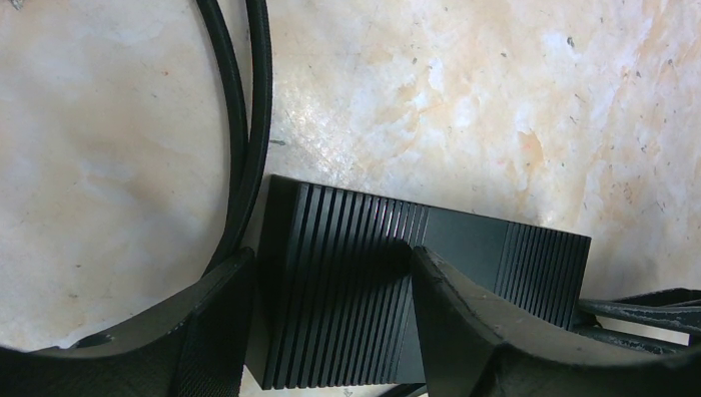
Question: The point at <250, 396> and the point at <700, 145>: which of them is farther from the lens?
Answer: the point at <700, 145>

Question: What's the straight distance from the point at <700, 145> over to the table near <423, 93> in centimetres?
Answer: 21.1 centimetres

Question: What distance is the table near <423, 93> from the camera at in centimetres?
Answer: 17.9 centimetres

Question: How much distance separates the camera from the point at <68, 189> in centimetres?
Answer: 12.5 centimetres

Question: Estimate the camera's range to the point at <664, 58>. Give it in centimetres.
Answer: 24.9 centimetres

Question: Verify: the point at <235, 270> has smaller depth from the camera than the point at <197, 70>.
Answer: yes

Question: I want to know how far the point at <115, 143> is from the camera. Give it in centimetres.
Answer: 13.0 centimetres

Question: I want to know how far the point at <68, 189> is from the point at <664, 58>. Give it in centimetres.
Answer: 29.9 centimetres

